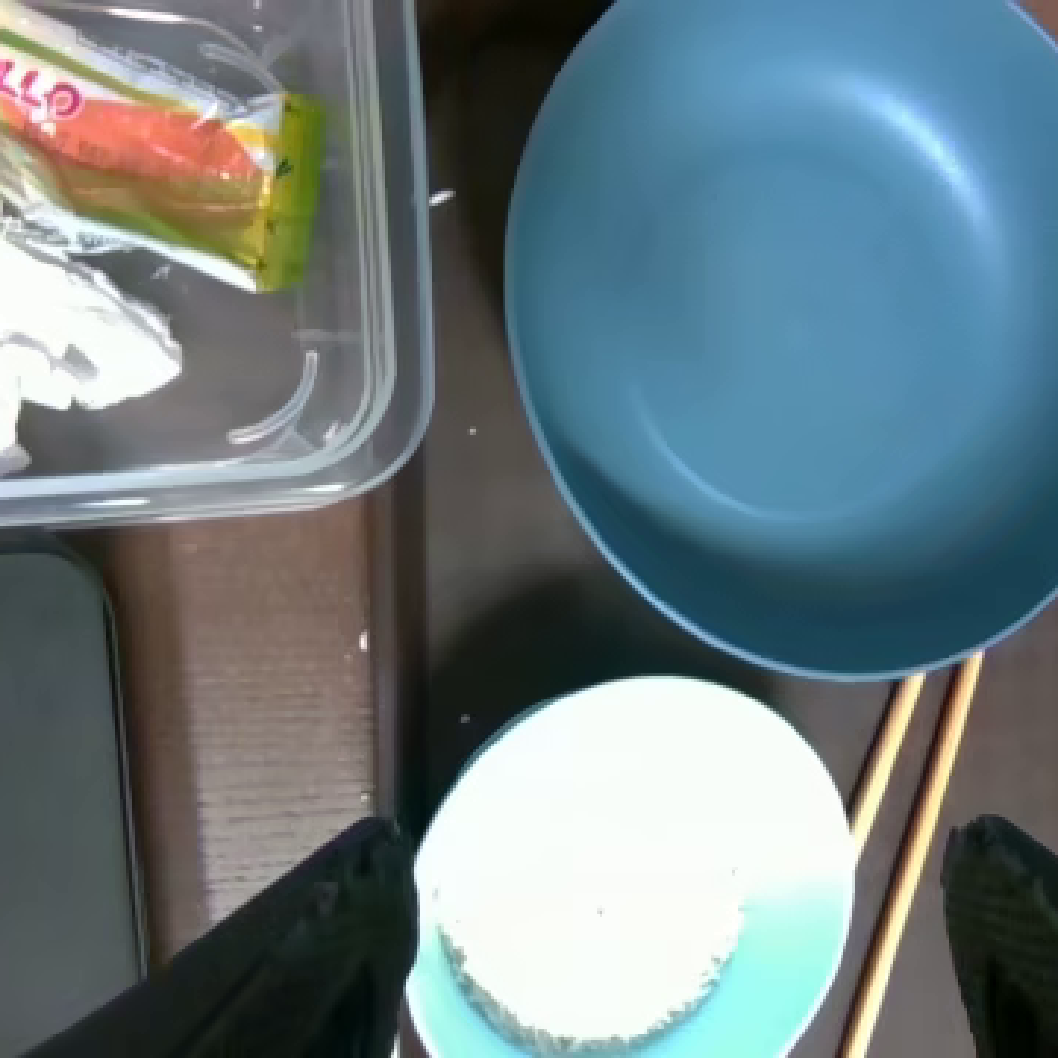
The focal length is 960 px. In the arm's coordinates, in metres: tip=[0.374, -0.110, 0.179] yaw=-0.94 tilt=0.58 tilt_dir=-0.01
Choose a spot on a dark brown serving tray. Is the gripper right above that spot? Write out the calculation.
Dark brown serving tray: at (512, 621)
Going straight down, the gripper lands at: (429, 649)
Offset right in the image: about 0.023 m
Offset up in the image: about 0.008 m
Image right, in the arm's axes = (cos(yaw), sin(yaw)) = (cos(-0.94), sin(-0.94)) = (0.590, -0.808)
Image up, in the arm's axes = (-sin(yaw), cos(yaw)) = (0.808, 0.590)
Move = offset right * image right + offset up * image up = 0.023 * (0.590, -0.808) + 0.008 * (0.808, 0.590) = (0.020, -0.014) m
New position = tip + move = (0.374, -0.110) + (0.020, -0.014) = (0.394, -0.124) m
Length of the move = sqrt(0.020^2 + (-0.014)^2) = 0.024 m
Lined up (within 0.02 m)? 0.024 >= 0.02, so no
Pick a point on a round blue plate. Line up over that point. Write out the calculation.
Round blue plate: at (833, 312)
Going straight down, the gripper lands at: (429, 649)
Offset right in the image: about 0.124 m
Offset up in the image: about 0.104 m
Image right, in the arm's axes = (cos(yaw), sin(yaw)) = (cos(-0.94), sin(-0.94)) = (0.590, -0.808)
Image up, in the arm's axes = (-sin(yaw), cos(yaw)) = (0.808, 0.590)
Move = offset right * image right + offset up * image up = 0.124 * (0.590, -0.808) + 0.104 * (0.808, 0.590) = (0.157, -0.039) m
New position = tip + move = (0.374, -0.110) + (0.157, -0.039) = (0.531, -0.149) m
Length of the move = sqrt(0.157^2 + (-0.039)^2) = 0.162 m
Already lined up (within 0.02 m)? 0.162 >= 0.02, so no
